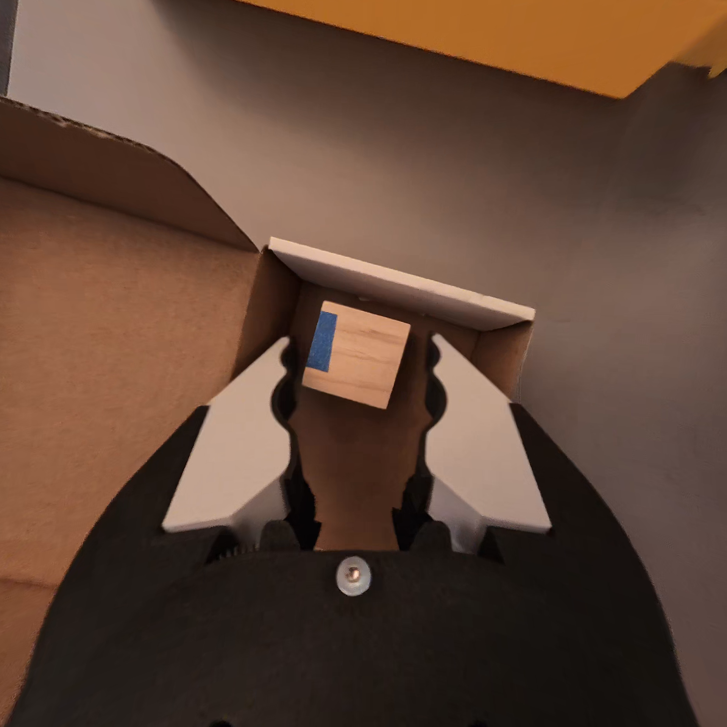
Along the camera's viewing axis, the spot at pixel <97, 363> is 11.1 cm out.
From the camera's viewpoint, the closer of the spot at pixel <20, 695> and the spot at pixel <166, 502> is the spot at pixel <20, 695>.
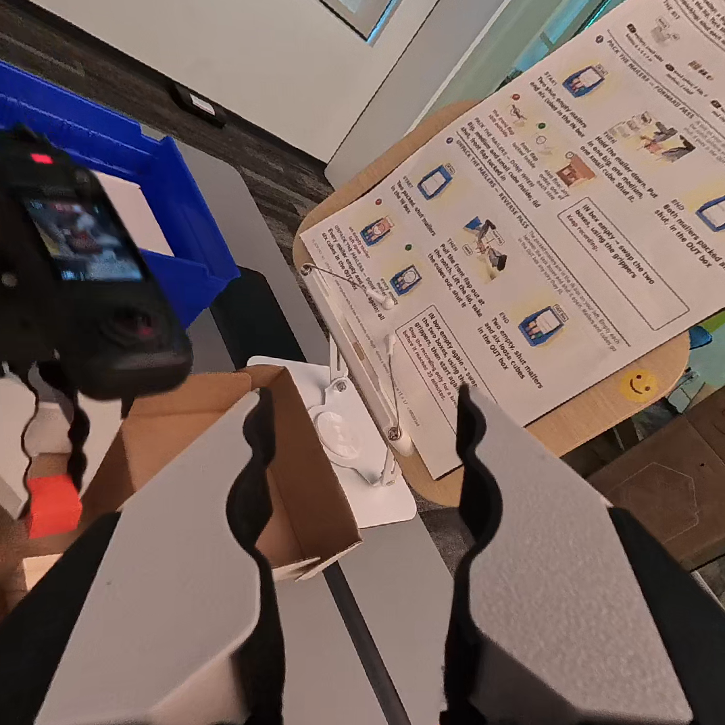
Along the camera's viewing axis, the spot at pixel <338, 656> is 41.8 cm out.
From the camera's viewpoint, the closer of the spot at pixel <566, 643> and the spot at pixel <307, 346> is the spot at pixel <566, 643>.
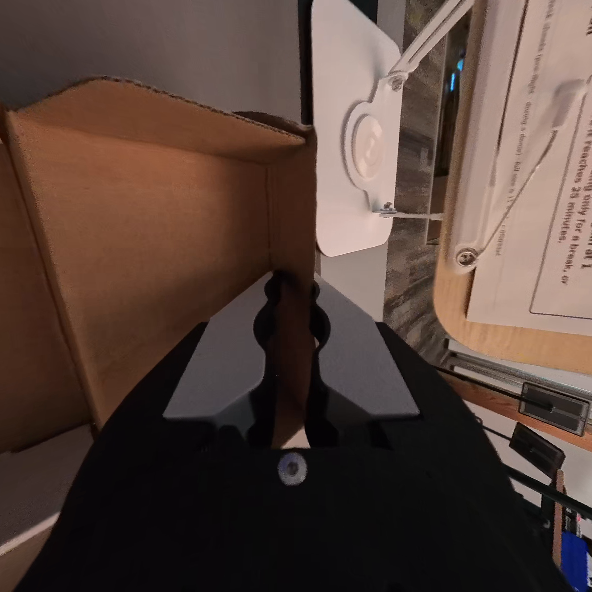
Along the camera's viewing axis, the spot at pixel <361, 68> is 25.1 cm out.
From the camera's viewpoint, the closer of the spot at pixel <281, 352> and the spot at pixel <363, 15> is the spot at pixel <281, 352>.
